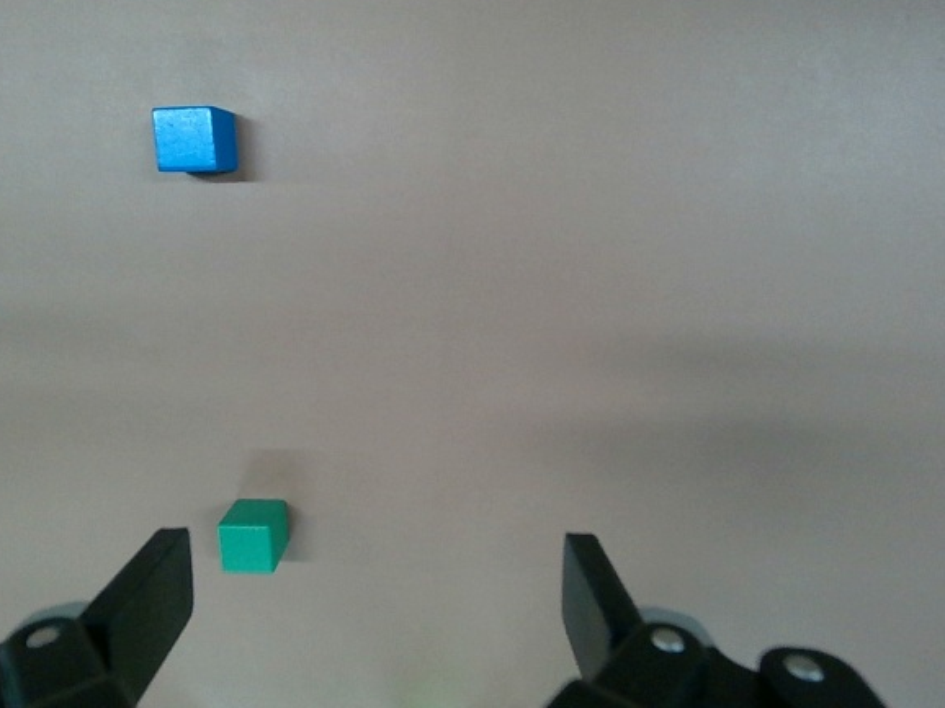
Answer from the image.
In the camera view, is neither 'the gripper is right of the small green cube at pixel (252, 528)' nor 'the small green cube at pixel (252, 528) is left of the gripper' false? Yes.
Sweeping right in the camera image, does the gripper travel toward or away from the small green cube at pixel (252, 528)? Away from.
